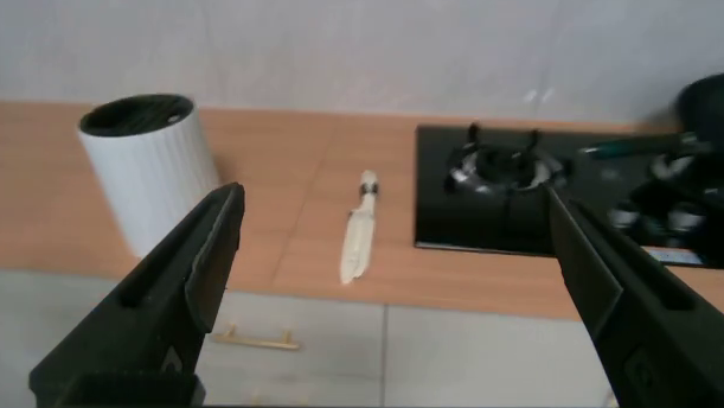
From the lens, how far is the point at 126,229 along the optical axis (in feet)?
1.736

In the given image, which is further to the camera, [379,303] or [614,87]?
[614,87]

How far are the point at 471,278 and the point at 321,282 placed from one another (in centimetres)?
21.0

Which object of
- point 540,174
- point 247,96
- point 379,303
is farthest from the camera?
point 247,96

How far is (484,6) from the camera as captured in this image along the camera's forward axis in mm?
813

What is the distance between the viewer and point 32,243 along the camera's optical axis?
2.005 ft

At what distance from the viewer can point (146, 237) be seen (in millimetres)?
532

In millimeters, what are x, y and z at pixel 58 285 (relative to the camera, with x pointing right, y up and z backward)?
(-474, -127, -600)

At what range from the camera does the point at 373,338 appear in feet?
1.924

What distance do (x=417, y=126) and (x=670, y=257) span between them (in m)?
0.539

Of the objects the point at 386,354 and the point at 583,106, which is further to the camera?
the point at 583,106

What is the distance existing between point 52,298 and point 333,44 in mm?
742

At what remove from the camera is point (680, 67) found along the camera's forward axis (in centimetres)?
84.1

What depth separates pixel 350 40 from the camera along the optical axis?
2.936ft

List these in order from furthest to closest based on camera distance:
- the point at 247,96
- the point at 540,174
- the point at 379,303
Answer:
the point at 247,96 → the point at 540,174 → the point at 379,303

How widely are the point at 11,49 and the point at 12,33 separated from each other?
0.049m

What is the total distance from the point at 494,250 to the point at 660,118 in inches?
26.45

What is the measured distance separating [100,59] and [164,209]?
0.764 meters

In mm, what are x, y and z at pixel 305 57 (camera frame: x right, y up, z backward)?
(-138, 355, -934)

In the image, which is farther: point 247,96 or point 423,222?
point 247,96

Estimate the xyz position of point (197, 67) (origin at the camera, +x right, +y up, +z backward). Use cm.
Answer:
(-42.4, 35.3, -99.1)

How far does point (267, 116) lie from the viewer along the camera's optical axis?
965 millimetres

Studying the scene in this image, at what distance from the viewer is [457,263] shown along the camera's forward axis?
0.565 m
